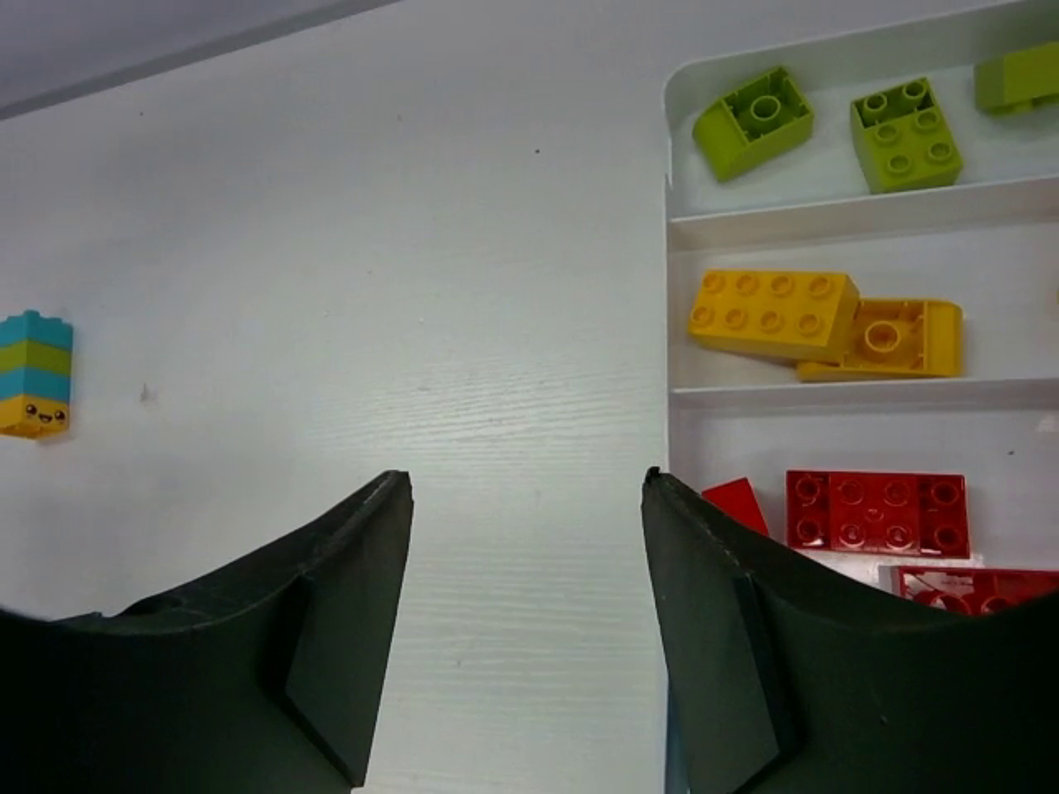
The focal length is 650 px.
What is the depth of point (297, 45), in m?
0.45
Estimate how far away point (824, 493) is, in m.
0.26
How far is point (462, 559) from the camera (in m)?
0.32
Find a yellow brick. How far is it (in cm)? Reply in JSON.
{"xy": [755, 313], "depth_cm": 27.1}
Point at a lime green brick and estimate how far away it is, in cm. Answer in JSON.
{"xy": [763, 119], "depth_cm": 29.7}
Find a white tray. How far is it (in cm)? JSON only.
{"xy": [972, 243], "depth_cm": 27.6}
